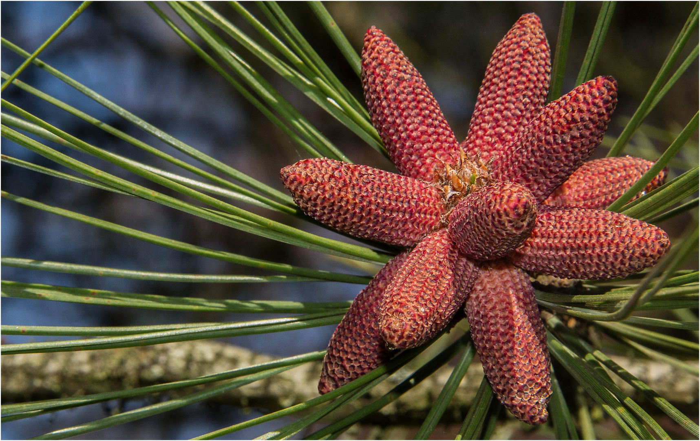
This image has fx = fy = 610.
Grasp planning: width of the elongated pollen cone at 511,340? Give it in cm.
1.0
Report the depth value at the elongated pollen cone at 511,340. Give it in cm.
8.7
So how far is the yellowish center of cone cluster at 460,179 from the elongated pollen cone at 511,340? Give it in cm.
2.5
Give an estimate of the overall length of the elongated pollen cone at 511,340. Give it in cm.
2.4
